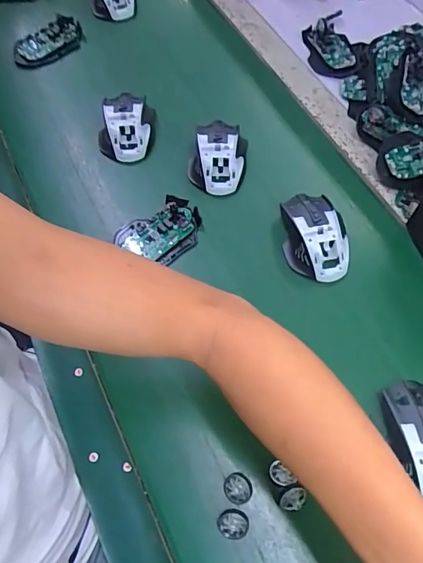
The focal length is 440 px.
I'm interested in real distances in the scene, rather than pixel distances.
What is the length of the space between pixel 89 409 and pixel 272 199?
0.320 metres

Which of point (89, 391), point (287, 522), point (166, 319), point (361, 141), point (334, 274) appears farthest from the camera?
point (361, 141)

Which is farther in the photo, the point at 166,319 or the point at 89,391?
the point at 89,391

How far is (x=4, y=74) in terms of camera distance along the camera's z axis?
68.2cm

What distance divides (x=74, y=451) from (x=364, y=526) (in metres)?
0.283

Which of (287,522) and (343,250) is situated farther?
(343,250)

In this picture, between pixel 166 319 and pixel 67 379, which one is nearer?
pixel 166 319

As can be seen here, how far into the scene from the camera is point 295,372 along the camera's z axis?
293mm

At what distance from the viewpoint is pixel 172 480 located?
421mm

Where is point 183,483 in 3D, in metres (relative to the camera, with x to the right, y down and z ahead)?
(-0.027, 0.191, 0.420)

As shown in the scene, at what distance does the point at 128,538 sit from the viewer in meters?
0.398

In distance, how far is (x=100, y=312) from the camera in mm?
283

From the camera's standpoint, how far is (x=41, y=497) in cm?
38.6

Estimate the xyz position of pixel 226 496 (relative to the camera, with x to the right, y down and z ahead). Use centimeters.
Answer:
(1.4, 20.0, 41.1)

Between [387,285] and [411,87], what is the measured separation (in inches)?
10.96

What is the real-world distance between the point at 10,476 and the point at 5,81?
0.585m

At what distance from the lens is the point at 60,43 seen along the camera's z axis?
68.6 centimetres

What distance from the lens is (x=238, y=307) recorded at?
1.089ft

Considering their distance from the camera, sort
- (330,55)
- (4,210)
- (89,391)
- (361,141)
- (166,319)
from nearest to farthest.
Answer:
1. (4,210)
2. (166,319)
3. (89,391)
4. (361,141)
5. (330,55)

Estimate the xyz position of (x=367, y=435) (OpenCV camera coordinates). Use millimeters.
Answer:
(96, 94, 271)

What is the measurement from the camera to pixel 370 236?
531mm

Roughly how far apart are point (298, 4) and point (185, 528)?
786 millimetres

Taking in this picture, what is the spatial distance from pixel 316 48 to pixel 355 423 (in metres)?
0.607
